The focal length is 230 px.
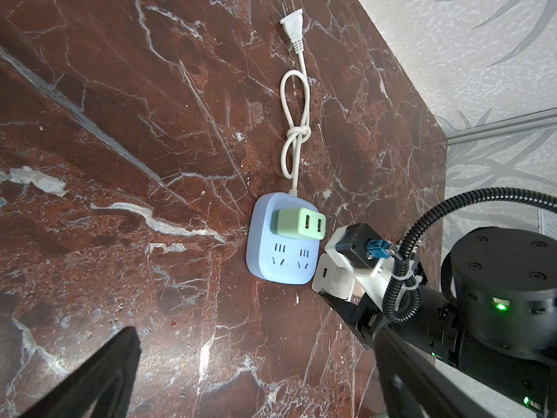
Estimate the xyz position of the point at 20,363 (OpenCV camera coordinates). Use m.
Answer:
(-0.180, 0.101, 0.149)

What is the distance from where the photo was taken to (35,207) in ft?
0.512

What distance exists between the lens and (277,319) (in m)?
0.308

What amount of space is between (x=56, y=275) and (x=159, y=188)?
0.324 ft

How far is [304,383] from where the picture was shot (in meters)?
0.338

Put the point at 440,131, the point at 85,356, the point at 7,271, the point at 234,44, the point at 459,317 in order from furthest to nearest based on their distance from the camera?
the point at 440,131, the point at 234,44, the point at 459,317, the point at 85,356, the point at 7,271

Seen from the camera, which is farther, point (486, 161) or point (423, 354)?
point (486, 161)

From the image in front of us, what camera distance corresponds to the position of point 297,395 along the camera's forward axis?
0.328 metres

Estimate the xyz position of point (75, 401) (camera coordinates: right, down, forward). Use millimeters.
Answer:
(-55, 48, 59)

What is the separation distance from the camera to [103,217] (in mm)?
184

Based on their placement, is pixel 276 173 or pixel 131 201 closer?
pixel 131 201

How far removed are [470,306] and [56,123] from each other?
327 millimetres

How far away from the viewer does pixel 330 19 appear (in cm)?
40.2

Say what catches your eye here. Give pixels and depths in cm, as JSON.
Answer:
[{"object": "strip", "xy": [274, 253], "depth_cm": 26.6}, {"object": "charger", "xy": [328, 280], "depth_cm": 32.8}]

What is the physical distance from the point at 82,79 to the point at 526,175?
994 millimetres

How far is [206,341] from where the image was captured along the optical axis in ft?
0.790

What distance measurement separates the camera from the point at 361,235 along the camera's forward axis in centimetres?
23.4

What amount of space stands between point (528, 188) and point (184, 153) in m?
0.903
